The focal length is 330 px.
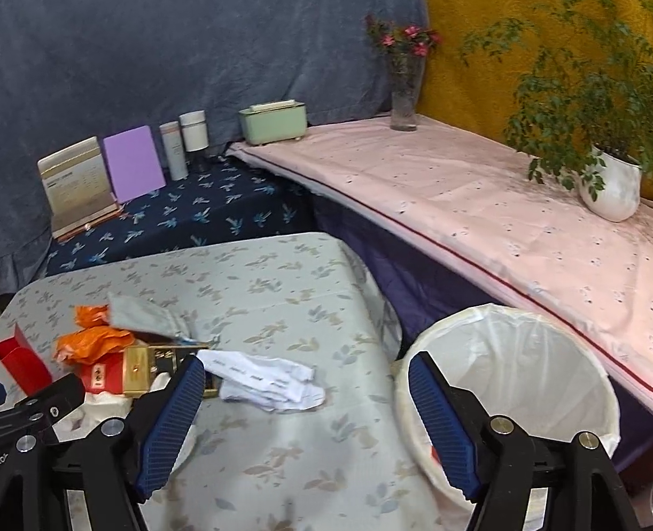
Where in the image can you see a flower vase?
(404, 75)

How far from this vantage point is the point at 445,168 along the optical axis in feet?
2.371

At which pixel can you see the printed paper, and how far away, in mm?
(268, 381), 289 mm

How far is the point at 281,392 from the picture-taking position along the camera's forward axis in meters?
0.282

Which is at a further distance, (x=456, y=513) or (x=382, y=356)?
(x=382, y=356)

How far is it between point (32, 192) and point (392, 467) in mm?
1096

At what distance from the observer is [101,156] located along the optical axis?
0.795 m

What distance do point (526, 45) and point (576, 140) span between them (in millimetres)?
382

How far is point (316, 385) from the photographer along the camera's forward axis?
0.921ft

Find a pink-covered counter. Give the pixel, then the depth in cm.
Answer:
[519, 214], 52.0 cm

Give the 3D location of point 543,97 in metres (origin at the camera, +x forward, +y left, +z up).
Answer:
(0.542, -0.479, 0.368)

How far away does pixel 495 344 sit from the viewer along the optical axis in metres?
0.375

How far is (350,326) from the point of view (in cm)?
36.9

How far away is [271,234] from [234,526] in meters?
0.768

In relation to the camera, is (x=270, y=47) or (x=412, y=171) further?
(x=270, y=47)

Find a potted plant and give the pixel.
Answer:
[610,171]

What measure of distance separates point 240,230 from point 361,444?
0.671 meters

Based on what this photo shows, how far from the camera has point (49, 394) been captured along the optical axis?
0.359ft

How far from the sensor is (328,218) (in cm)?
92.0

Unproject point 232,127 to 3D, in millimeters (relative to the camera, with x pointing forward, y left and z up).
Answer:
(1017, 310, 469)

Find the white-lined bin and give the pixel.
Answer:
[519, 386]

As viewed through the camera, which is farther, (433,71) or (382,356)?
(433,71)
